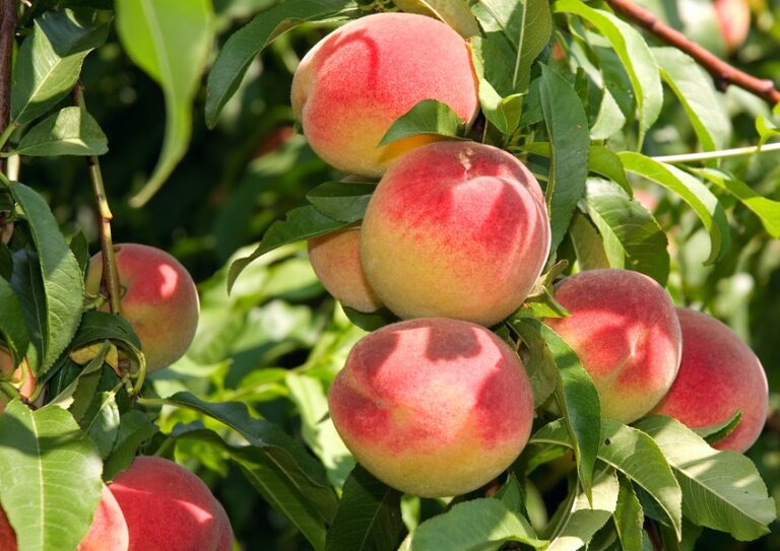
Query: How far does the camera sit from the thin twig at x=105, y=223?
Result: 77cm
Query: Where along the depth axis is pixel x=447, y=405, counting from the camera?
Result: 65cm
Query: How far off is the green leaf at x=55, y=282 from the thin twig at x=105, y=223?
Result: 9cm
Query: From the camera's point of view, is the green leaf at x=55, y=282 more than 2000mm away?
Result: Nope
